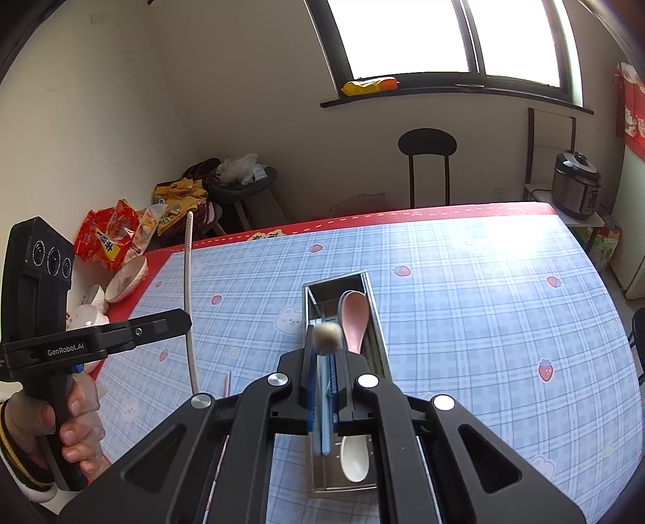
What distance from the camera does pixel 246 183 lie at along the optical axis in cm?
102.8

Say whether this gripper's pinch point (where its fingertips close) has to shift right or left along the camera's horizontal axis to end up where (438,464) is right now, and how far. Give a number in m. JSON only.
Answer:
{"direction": "right", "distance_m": 0.033}

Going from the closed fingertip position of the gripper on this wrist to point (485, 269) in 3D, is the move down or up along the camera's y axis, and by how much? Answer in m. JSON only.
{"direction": "up", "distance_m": 0.035}

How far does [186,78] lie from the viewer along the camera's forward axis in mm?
880

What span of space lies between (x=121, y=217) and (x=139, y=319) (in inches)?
31.97

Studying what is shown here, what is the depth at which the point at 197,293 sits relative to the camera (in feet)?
1.629

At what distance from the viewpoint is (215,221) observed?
0.921 meters

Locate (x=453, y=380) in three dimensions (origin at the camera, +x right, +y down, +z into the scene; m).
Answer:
(0.154, 0.130, 0.237)

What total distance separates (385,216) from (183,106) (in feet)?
4.215

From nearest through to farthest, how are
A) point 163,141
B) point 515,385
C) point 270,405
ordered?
point 270,405 < point 515,385 < point 163,141

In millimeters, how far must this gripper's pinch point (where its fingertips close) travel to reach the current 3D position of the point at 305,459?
199

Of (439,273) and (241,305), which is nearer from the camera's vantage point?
(439,273)

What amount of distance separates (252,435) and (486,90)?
1317 mm

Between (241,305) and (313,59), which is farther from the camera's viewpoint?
(313,59)

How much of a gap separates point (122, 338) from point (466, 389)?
32.2cm

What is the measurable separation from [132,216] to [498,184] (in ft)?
5.454

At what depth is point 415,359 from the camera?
10.81 inches

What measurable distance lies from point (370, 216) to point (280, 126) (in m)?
0.839

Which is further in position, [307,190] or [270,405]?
[307,190]

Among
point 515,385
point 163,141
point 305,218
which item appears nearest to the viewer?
point 515,385

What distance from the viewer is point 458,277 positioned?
0.341m

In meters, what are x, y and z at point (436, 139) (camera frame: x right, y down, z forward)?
(0.459, -0.509, 0.809)

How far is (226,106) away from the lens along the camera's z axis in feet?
3.279

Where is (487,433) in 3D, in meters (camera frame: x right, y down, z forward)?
(0.049, 0.048, 0.047)

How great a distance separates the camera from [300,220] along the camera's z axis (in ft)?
4.562

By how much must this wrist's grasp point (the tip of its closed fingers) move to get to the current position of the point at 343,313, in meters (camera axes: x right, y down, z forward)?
(0.028, 0.021, 0.186)

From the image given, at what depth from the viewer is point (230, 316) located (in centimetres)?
41.8
